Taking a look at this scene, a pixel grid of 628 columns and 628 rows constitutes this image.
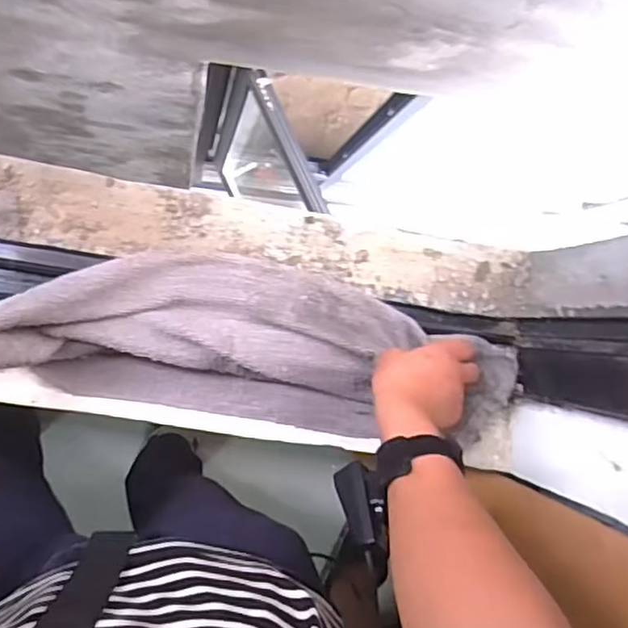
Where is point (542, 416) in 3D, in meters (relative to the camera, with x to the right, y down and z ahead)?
(0.233, 0.105, 0.656)

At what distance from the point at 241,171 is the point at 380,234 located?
6.984 feet

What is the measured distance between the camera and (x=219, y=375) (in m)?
0.638

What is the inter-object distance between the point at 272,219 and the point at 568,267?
31.1 centimetres

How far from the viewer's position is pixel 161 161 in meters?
2.406

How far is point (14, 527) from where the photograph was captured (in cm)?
59.5

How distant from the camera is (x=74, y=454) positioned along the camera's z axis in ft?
4.057

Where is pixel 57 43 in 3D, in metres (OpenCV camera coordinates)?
(-0.633, -0.669, 1.492)

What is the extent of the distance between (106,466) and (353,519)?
885 mm

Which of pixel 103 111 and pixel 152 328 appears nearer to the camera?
pixel 152 328

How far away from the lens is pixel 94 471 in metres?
1.248

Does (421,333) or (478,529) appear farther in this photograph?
(421,333)

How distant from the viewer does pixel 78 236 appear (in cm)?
63.1

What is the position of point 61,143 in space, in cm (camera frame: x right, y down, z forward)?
(-91.3, -61.9, 219.5)

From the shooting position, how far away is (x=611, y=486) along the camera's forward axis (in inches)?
21.76

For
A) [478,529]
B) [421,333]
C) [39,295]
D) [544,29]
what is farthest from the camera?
[544,29]

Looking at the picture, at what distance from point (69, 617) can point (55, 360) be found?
0.270 meters

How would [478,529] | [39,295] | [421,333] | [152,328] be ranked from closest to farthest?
[478,529]
[39,295]
[152,328]
[421,333]

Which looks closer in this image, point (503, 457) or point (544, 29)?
point (503, 457)

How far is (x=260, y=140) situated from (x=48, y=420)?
62.24 inches

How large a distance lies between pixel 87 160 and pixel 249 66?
101.4cm

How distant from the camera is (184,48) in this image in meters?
1.442

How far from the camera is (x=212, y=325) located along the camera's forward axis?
0.596 meters
